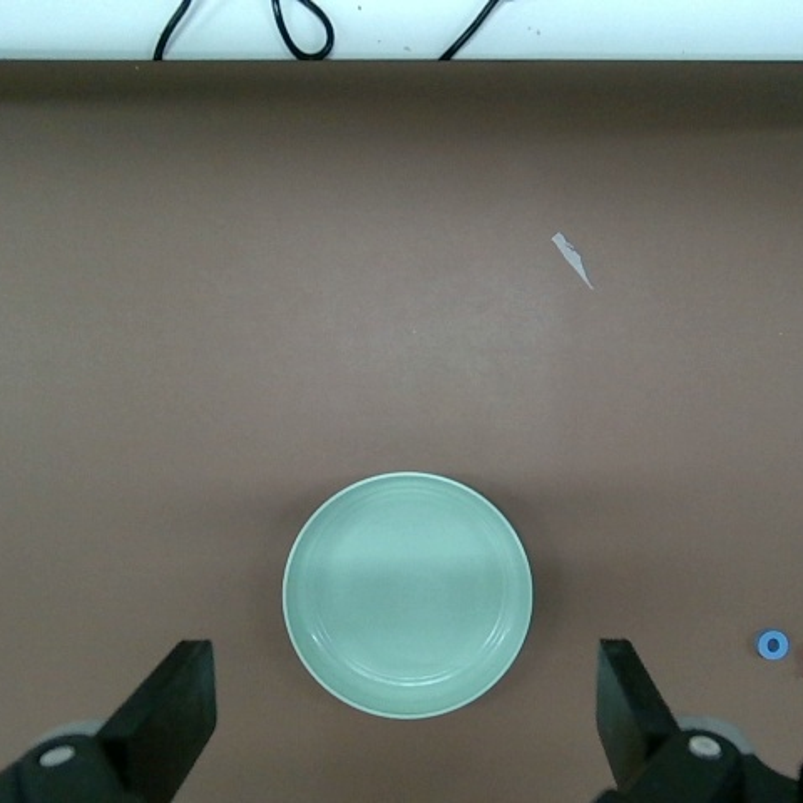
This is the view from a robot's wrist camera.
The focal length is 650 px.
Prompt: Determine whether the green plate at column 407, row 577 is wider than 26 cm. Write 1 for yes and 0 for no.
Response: 0

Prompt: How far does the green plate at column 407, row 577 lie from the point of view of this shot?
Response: Estimated at 54 cm.

